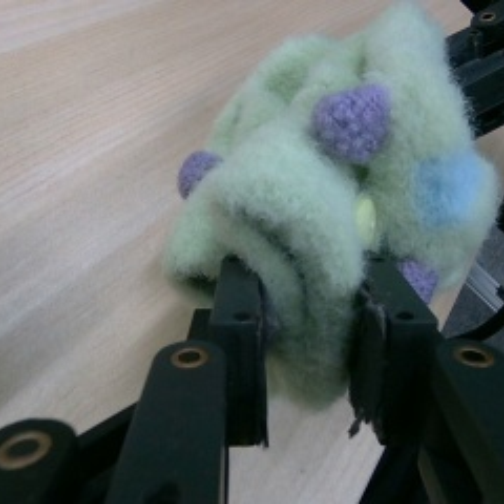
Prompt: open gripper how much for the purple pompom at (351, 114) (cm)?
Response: 1.5 cm.

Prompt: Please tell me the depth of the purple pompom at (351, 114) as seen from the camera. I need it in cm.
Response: 8.8 cm.

